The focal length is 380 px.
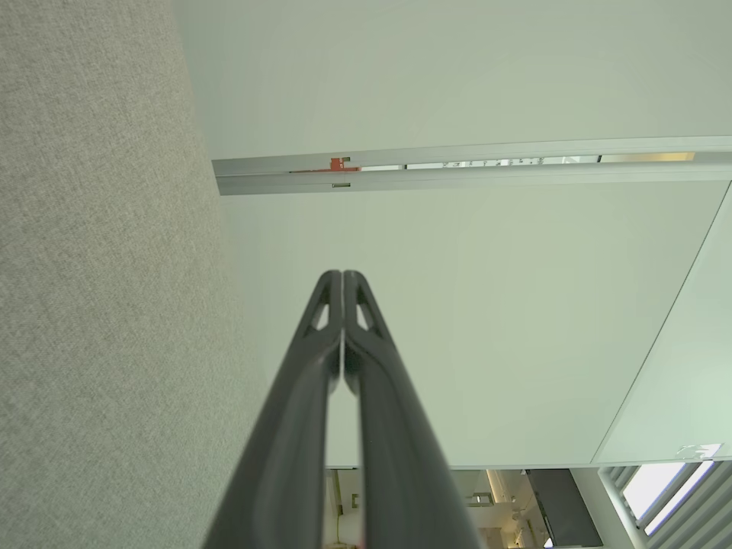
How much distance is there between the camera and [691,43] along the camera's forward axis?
57.9 cm

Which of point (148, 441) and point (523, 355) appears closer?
point (148, 441)

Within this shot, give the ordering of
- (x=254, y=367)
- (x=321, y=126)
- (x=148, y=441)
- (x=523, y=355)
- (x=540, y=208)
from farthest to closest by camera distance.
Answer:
(x=523, y=355) → (x=540, y=208) → (x=321, y=126) → (x=254, y=367) → (x=148, y=441)

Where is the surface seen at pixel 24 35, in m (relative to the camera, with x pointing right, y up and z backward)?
(-0.151, 0.106, -0.140)

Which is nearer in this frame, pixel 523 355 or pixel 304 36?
pixel 304 36

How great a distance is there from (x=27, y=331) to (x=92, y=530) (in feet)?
0.390

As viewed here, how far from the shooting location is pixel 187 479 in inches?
11.16

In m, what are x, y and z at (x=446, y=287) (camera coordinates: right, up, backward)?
(0.173, -0.028, -0.829)

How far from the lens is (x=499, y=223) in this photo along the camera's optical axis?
74.7 centimetres

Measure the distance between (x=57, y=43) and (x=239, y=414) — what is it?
36.0 centimetres

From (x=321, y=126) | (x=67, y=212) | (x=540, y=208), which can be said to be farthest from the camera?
(x=540, y=208)

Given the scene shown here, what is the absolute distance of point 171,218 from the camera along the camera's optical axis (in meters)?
0.262

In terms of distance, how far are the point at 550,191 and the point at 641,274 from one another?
0.297 meters

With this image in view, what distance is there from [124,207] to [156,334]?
89 millimetres

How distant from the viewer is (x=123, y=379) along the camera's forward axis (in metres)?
0.208

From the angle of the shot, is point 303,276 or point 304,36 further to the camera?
point 303,276

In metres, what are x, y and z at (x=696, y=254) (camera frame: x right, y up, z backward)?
(0.662, 0.041, -0.784)

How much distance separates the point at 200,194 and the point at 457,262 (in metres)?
0.588

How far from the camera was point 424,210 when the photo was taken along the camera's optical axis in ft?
2.396

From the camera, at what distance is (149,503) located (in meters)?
0.232

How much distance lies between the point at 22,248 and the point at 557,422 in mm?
1214

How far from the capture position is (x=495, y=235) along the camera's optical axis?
2.505 feet

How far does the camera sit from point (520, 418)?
3.486 feet
